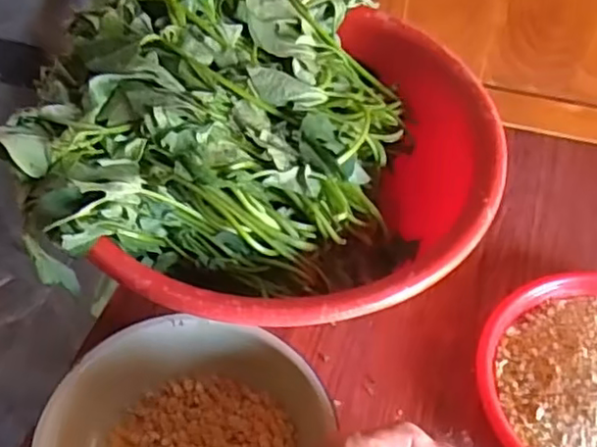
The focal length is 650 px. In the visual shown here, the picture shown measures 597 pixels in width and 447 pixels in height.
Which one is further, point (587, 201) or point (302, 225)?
point (587, 201)

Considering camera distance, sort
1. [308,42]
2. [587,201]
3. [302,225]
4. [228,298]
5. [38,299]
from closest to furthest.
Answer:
[228,298]
[302,225]
[308,42]
[587,201]
[38,299]

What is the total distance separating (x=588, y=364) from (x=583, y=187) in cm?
20.3

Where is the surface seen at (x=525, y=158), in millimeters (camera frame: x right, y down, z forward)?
(223, -63, 650)

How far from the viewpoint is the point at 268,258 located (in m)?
0.47

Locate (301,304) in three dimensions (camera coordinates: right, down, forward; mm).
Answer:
(2, 52, 410)

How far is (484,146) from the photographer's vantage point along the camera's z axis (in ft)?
1.67

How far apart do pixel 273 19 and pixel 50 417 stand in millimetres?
361

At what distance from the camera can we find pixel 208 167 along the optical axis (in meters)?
0.45

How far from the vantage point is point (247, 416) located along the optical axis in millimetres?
456

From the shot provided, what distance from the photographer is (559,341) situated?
1.660 ft

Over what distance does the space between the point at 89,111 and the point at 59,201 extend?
0.08m

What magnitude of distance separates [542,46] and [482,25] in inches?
3.18

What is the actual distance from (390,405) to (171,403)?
0.17 meters

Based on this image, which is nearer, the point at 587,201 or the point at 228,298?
the point at 228,298

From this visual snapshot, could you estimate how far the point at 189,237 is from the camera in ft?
1.52

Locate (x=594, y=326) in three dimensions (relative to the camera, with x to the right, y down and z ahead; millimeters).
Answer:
(233, 82, 516)

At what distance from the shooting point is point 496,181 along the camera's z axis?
19.08 inches

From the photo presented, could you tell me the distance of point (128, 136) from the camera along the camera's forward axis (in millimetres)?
450

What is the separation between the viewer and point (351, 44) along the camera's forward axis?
610mm

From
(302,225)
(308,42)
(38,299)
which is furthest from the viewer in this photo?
(38,299)
